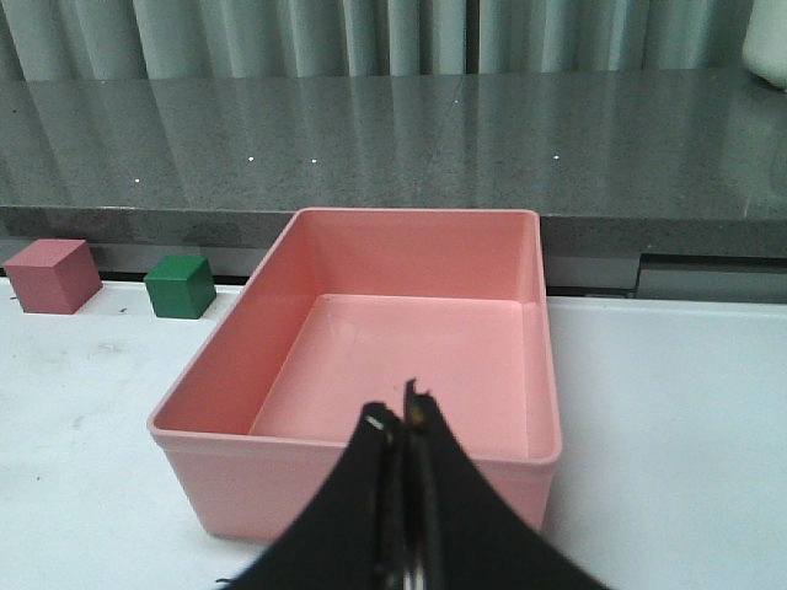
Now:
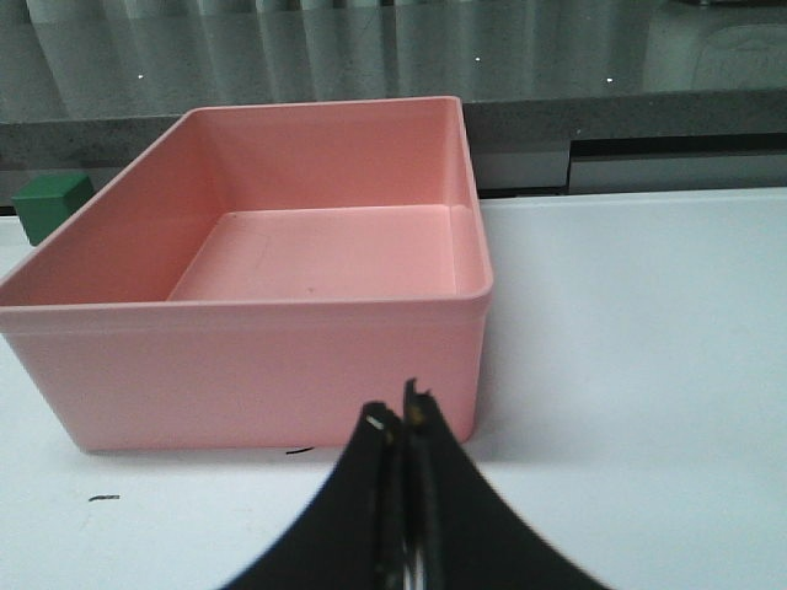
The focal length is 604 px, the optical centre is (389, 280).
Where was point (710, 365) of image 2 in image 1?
[756, 506]
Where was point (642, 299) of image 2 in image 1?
[699, 426]
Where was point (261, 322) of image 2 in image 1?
hidden
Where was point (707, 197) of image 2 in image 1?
[773, 314]
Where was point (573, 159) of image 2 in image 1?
[643, 266]
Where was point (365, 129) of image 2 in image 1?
[449, 235]
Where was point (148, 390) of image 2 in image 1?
[268, 497]
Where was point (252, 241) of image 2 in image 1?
[343, 329]
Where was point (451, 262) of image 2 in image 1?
[522, 368]
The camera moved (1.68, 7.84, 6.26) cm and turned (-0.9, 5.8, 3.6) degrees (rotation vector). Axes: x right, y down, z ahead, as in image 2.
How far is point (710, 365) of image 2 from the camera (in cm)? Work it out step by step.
Same point in image 1: (756, 506)
Lens distortion: small
Without the rotation = (756, 506) rotated by (0.9, -5.8, -3.6) degrees = (687, 463)
Shift in y = 463 - 365 = 98 px
Pixels from centre = 463 - 280 = 183 px
Depth = (focal length × move down - pixels from centre × move ahead) / shift = (604 × 7.84 - 183 × 6.26) / 98 = (4735.36 - 1145.58) / 98 = 3589.78 / 98 = 36.6 cm
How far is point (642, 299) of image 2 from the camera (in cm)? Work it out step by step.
Same point in image 1: (699, 426)
Lens distortion: small
Without the rotation = (699, 426) rotated by (0.9, -5.8, -3.6) degrees = (632, 393)
Shift in y = 393 - 299 = 94 px
Pixels from centre = 393 - 280 = 113 px
Depth = (focal length × move down - pixels from centre × move ahead) / shift = (604 × 7.84 - 113 × 6.26) / 94 = (4735.36 - 707.38) / 94 = 4027.98 / 94 = 42.9 cm
